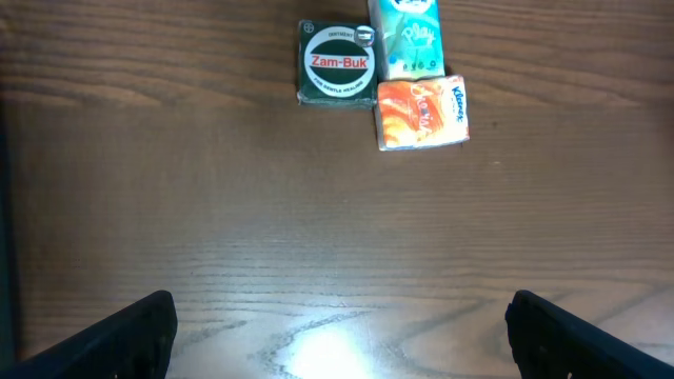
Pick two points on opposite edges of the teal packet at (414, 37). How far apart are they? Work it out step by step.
Actual span ≈ 5.0 cm
Edge pixels: (377, 41), (440, 35)
Span in pixels = √((440 - 377)² + (41 - 35)²) = 63 px
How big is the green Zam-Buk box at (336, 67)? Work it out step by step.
Actual span ≈ 6.5 cm
Edge pixels: (336, 106), (338, 23)
Span in pixels = √((338 - 336)² + (106 - 23)²) = 83 px
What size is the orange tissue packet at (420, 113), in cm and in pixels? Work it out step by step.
Actual span ≈ 7.4 cm
Edge pixels: (376, 117), (467, 109)
Span in pixels = √((467 - 376)² + (117 - 109)²) = 91 px
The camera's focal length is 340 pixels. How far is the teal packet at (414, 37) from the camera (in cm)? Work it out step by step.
Distance = focal length · actual span / span in pixels = 340 · 5.0 / 63 = 27.0 cm
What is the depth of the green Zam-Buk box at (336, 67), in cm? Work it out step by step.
Distance = focal length · actual span / span in pixels = 340 · 6.5 / 83 = 26.6 cm
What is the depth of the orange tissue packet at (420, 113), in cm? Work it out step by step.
Distance = focal length · actual span / span in pixels = 340 · 7.4 / 91 = 27.6 cm
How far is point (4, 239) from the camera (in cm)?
26.1
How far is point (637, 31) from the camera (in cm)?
32.8
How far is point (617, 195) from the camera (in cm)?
33.0
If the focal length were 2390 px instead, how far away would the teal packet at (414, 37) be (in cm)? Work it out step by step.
Distance = focal length · actual span / span in pixels = 2390 · 5.0 / 63 = 189.7 cm
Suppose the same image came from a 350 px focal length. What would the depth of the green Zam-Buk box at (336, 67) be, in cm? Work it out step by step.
Distance = focal length · actual span / span in pixels = 350 · 6.5 / 83 = 27.4 cm
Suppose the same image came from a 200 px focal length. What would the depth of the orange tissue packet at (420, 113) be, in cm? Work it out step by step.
Distance = focal length · actual span / span in pixels = 200 · 7.4 / 91 = 16.3 cm
